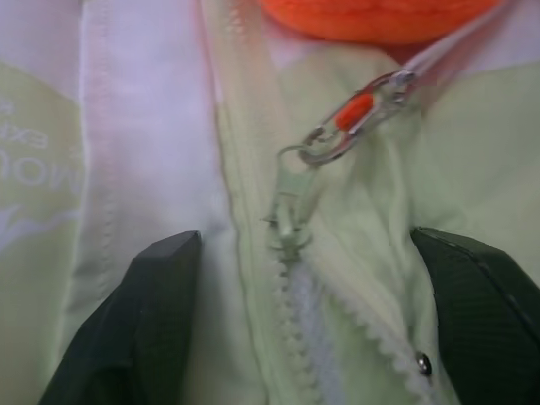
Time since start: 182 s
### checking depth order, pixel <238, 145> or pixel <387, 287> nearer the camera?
pixel <387, 287>

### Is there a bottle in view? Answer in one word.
No

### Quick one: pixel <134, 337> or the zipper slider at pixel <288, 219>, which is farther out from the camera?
the zipper slider at pixel <288, 219>

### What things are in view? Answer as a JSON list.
["jacket", "zipper", "metal clip", "strap", "orange object", "gripper fingers"]

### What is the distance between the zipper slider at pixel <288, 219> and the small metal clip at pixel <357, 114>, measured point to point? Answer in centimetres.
3.3 centimetres

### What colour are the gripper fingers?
Black

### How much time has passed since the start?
182 s have passed since the start.

